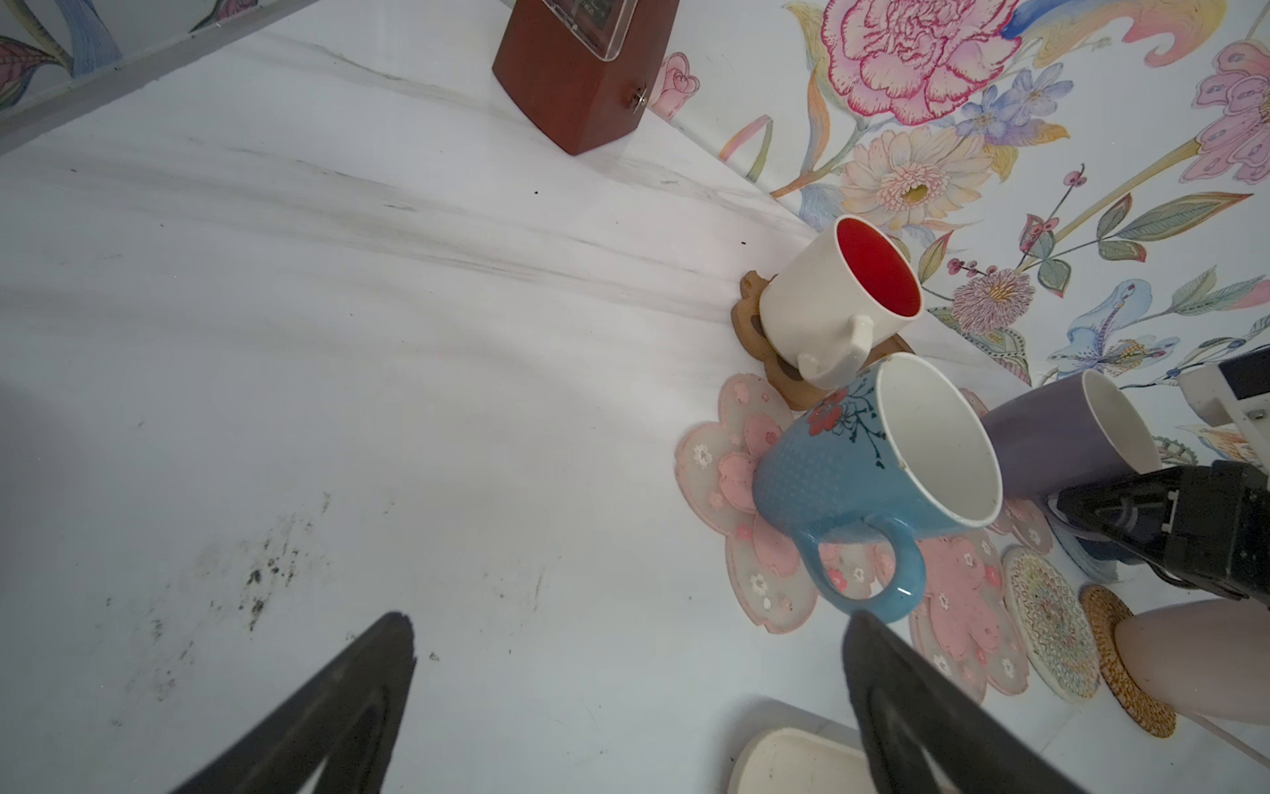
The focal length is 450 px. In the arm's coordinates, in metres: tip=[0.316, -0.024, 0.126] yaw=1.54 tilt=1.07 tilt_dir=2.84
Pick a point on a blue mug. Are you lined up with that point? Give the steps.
Blue mug: at (884, 467)
Spot straight below the gripper: (502, 660)
Gap right in the image ~ 0.134 m
Gap up in the image ~ 0.065 m
Image right, in the arm's axes = (cos(yaw), sin(yaw)) = (cos(1.54), sin(1.54)) = (0.031, 1.000)
Image up, in the arm's axes = (-sin(yaw), cos(yaw)) = (-1.000, 0.031)
Move = gap right * image right + gap up * image up = 0.134 * (0.031, 1.000) + 0.065 * (-1.000, 0.031) = (-0.061, 0.136) m
Goal = tip + move = (0.316, -0.024) + (-0.061, 0.136) = (0.255, 0.112) m
Distance to move = sqrt((-0.061)**2 + 0.136**2) = 0.149 m
Lined up (within 0.02 m)? 0.149 >= 0.02, so no
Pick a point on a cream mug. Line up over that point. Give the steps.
Cream mug: at (844, 296)
Spot straight below the gripper: (502, 660)
Gap right in the image ~ 0.175 m
Gap up in the image ~ 0.187 m
Image right, in the arm's axes = (cos(yaw), sin(yaw)) = (cos(1.54), sin(1.54)) = (0.031, 1.000)
Image up, in the arm's axes = (-sin(yaw), cos(yaw)) = (-1.000, 0.031)
Move = gap right * image right + gap up * image up = 0.175 * (0.031, 1.000) + 0.187 * (-1.000, 0.031) = (-0.182, 0.181) m
Goal = tip + move = (0.316, -0.024) + (-0.182, 0.181) = (0.134, 0.157) m
Distance to move = sqrt((-0.182)**2 + 0.181**2) = 0.257 m
Lined up before the move (within 0.02 m)? 0.257 >= 0.02, so no
